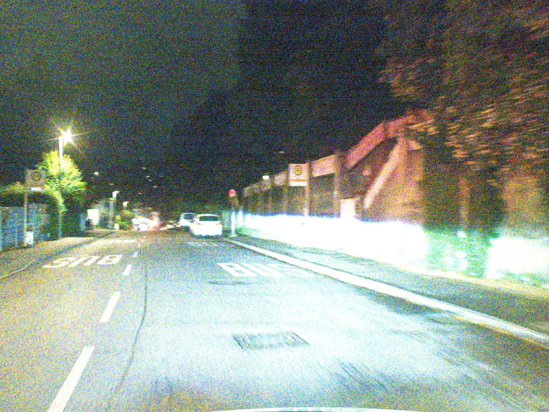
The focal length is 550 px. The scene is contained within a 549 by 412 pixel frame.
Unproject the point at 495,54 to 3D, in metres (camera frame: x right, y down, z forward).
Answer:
(3.75, -2.46, 9.26)

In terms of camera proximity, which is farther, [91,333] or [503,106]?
[503,106]

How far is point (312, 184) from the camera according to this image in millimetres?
23970

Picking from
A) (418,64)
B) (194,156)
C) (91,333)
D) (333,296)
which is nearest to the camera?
(91,333)

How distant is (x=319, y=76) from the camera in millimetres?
22044

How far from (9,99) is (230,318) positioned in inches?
1644

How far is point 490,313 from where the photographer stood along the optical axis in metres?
7.93

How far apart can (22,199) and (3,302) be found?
22.8 m

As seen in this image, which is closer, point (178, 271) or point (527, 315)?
point (527, 315)

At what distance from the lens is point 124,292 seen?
10822mm

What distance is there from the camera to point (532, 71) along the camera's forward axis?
9.44m

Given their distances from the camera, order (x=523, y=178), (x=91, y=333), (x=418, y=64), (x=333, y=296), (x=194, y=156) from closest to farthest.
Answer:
(x=91, y=333)
(x=333, y=296)
(x=523, y=178)
(x=418, y=64)
(x=194, y=156)

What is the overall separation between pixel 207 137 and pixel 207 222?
32.8 metres

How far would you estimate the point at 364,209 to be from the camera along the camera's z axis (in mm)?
18393

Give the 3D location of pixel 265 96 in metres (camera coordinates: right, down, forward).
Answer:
(-0.42, -4.96, 26.47)

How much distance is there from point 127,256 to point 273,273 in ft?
25.5

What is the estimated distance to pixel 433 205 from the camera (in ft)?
44.5

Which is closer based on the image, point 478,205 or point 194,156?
point 478,205

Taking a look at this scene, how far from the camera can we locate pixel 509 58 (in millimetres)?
10298

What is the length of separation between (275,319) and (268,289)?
3.23 meters

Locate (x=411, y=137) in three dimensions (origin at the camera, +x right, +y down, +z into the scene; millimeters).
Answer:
(3298, -1571, 13254)

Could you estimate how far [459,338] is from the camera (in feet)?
22.1

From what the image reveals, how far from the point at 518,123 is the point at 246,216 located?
31796 mm
